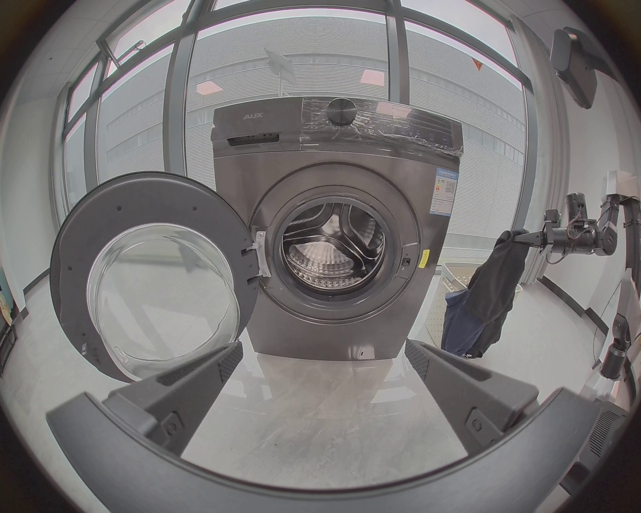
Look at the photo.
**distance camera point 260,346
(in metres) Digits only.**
0.610

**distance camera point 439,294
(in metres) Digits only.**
0.684

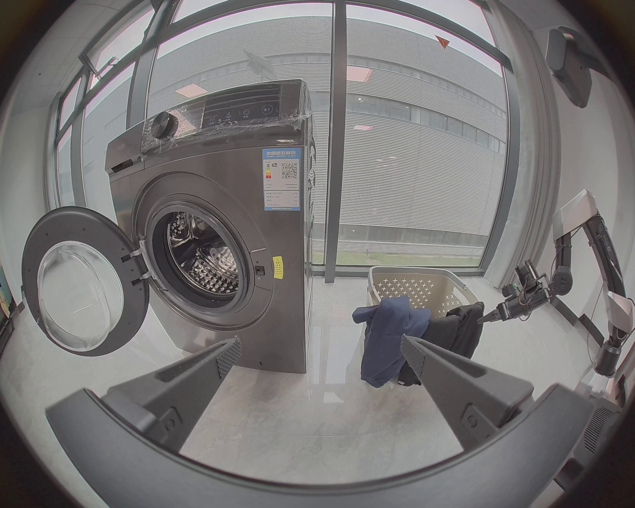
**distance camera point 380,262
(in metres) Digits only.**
1.260

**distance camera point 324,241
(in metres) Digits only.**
1.078

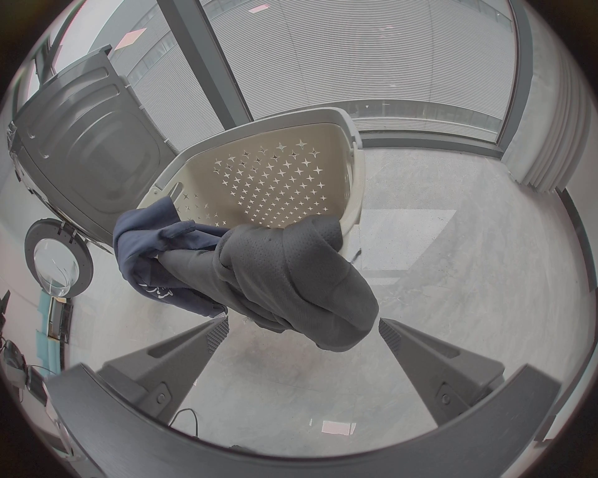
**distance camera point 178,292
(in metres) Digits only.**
0.242

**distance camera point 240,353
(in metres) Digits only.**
0.375

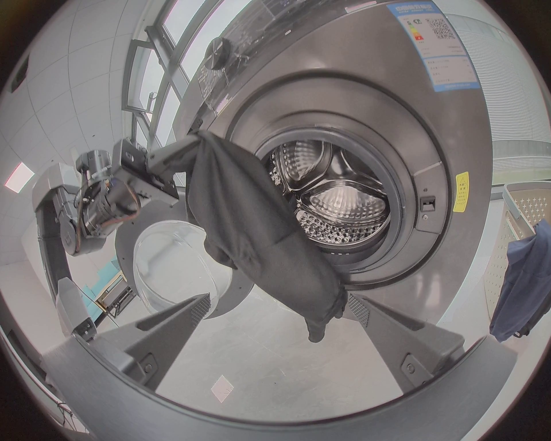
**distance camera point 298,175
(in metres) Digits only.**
0.589

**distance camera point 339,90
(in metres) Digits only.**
0.132

